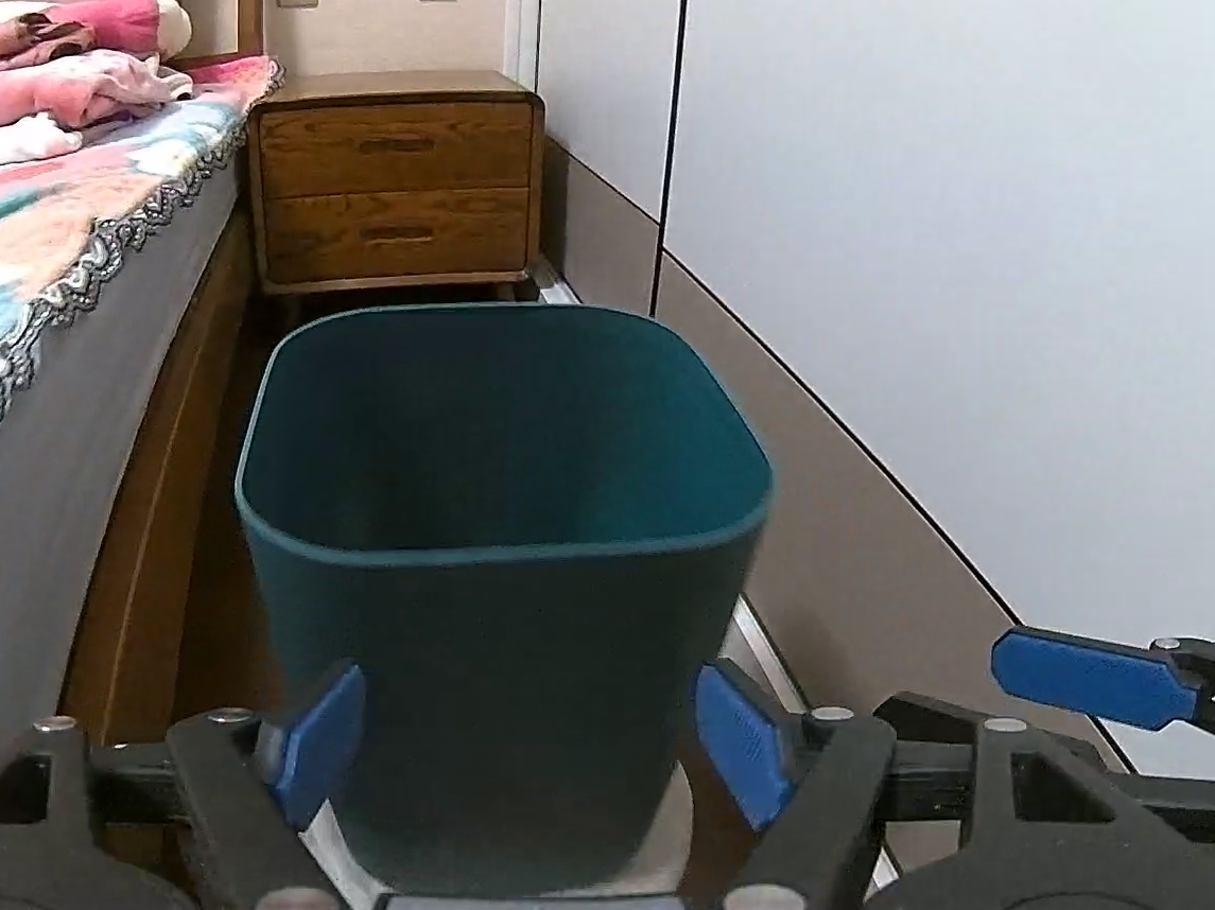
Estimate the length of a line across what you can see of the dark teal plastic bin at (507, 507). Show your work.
Actual size ~ 18.7 cm
Edge pixels: (264, 600), (734, 600)
Size in pixels = 734 - 264 = 470 px
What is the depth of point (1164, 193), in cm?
25.3
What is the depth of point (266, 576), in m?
0.284
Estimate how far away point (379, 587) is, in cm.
26.7
